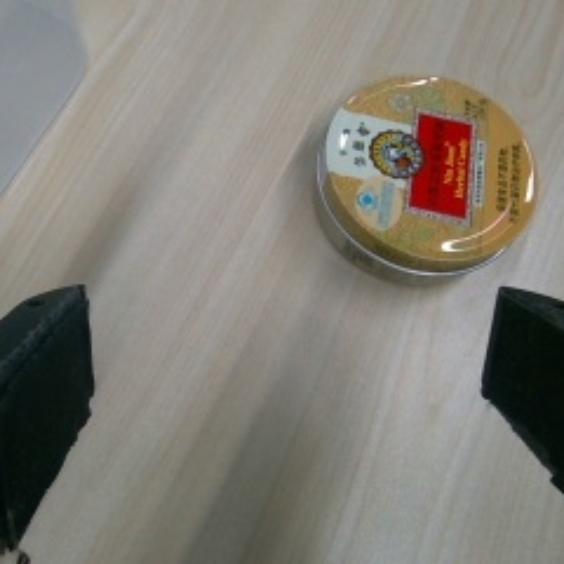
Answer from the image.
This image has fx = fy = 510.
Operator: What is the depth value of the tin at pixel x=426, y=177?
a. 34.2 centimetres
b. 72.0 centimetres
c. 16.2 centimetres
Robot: c
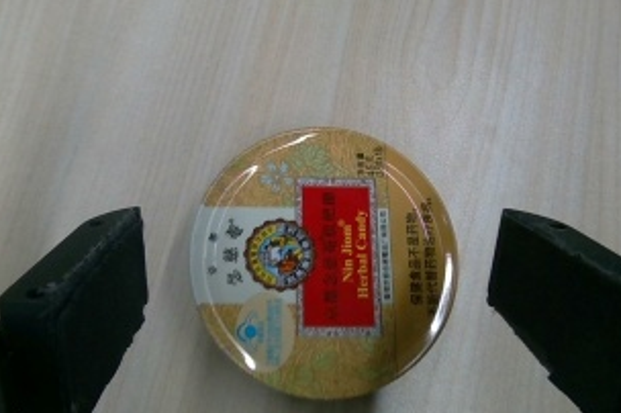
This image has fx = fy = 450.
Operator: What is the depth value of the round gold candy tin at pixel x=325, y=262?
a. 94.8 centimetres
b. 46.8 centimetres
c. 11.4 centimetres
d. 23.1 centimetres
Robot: c
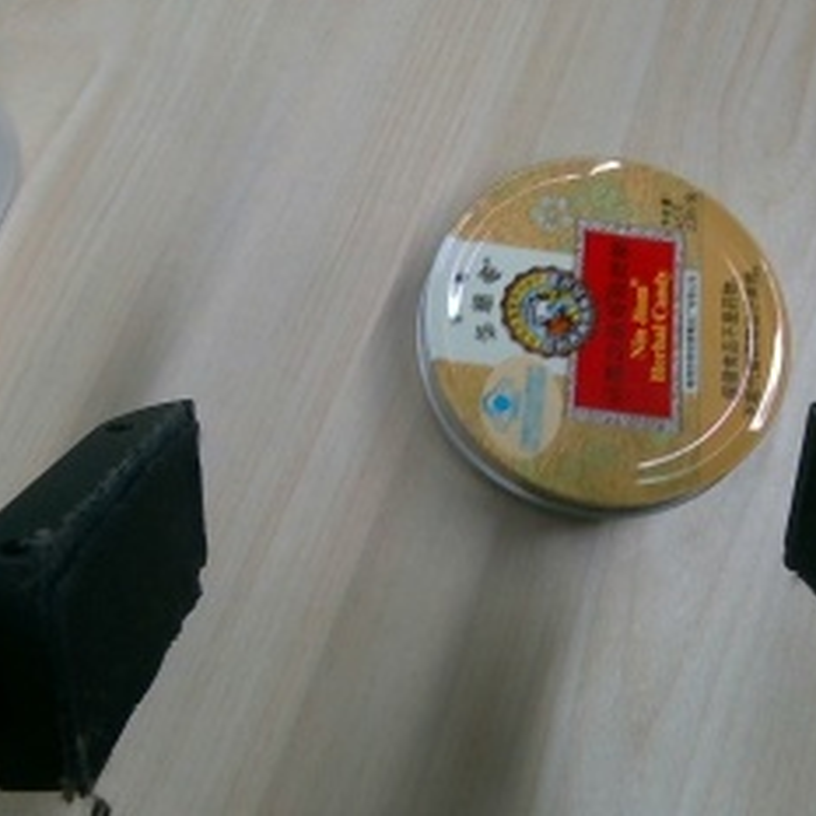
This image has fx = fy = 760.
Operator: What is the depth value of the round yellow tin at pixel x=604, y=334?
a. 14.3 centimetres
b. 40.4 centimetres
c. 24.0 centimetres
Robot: a
